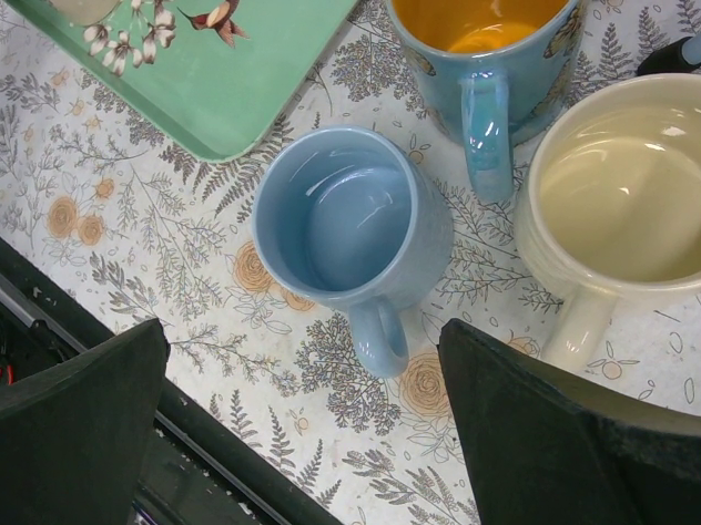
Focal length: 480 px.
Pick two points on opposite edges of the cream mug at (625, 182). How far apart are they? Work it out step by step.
True span ≈ 8.9 cm
Edge pixels: (577, 104), (694, 293)
Apparent span = √((694 − 577)² + (293 − 104)²) = 222 px
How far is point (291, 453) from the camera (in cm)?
32.8
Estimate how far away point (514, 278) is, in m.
0.284
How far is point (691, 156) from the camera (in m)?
0.244
